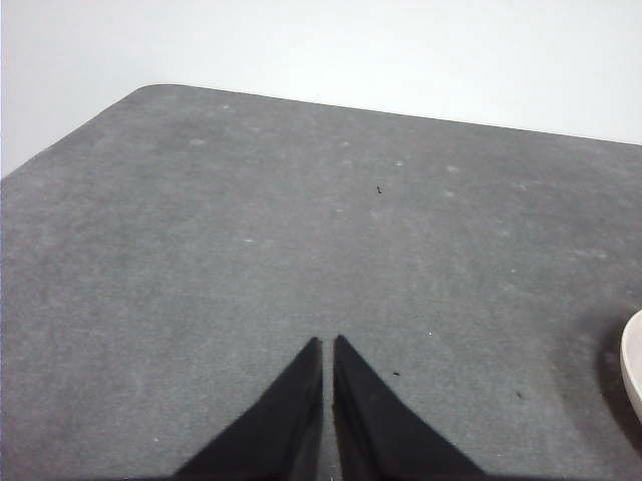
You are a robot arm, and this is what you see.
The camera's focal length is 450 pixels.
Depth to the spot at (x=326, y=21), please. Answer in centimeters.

Around 65.1 centimeters.

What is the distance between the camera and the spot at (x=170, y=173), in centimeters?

Around 45.7 centimeters.

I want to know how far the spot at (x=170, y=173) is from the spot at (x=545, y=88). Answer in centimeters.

Around 56.5 centimeters.

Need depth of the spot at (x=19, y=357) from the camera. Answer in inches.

Around 9.9 inches.

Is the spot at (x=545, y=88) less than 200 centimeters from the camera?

Yes.

